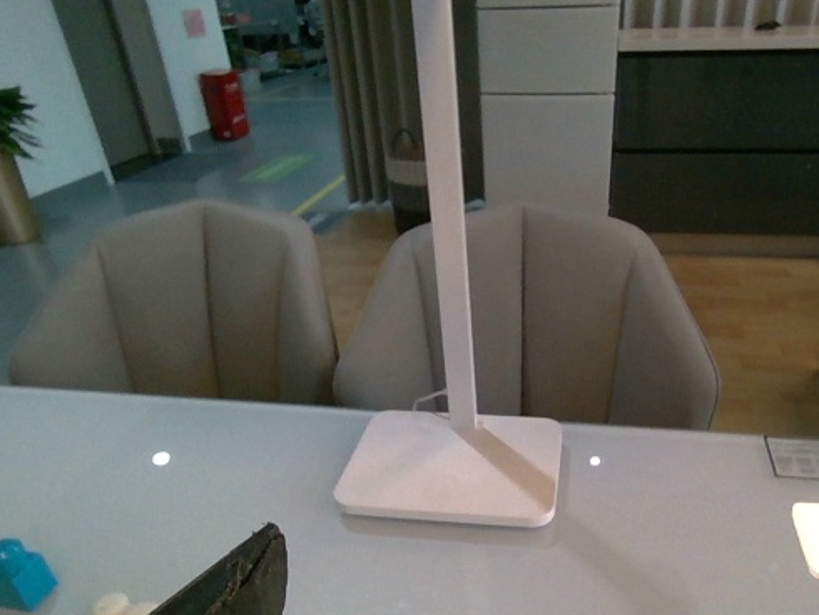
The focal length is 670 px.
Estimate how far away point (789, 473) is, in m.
0.714
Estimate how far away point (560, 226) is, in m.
0.878
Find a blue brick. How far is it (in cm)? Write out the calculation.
Position in the image: (12, 577)
Endpoints: (7, 607), (15, 540)
Apparent size = sqrt((15 - 7)^2 + (607 - 540)^2) = 67 px
Actual size ≈ 5.7 cm
Distance from the camera = focal length * actual size / apparent size = 670 * 5.7 / 67 = 57.0 cm
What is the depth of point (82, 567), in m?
0.592
